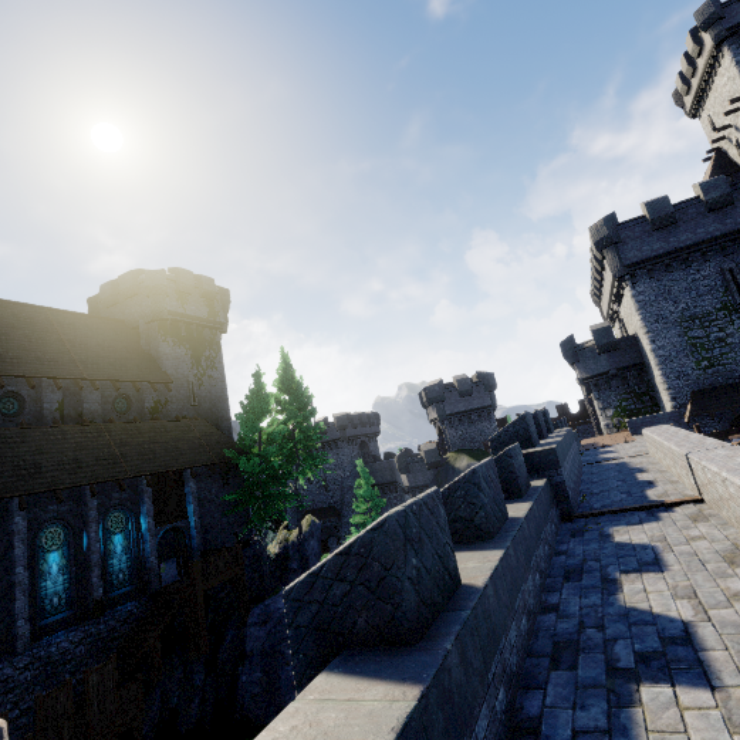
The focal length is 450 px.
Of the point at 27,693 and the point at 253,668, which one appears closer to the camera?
the point at 27,693

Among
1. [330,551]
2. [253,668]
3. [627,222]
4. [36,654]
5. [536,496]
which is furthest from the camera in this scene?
[330,551]

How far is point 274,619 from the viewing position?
25460 mm

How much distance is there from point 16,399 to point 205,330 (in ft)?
47.4

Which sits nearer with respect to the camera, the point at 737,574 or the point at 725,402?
the point at 737,574

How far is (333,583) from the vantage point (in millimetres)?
4045

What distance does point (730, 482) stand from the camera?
698 centimetres

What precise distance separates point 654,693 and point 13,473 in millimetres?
24105

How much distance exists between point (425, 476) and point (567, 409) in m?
15.3

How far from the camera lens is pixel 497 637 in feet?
15.0

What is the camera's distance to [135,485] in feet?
82.4

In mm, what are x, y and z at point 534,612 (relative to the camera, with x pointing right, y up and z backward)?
(2185, -3175, -6194)

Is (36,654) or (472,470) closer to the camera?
(472,470)

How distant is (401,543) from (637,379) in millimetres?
34031

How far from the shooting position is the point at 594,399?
35.1 metres

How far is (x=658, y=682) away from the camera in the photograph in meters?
4.31

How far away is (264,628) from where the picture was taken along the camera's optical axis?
82.6 feet

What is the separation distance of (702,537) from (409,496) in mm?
41293

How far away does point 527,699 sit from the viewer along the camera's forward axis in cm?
454

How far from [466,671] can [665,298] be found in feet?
99.4

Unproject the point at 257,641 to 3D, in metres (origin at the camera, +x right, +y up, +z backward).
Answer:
(-5.79, -13.98, -25.00)

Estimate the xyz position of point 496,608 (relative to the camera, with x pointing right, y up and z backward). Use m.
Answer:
(1.29, -2.40, -4.77)

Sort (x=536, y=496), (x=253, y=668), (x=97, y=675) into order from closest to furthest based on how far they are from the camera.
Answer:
(x=536, y=496) < (x=97, y=675) < (x=253, y=668)
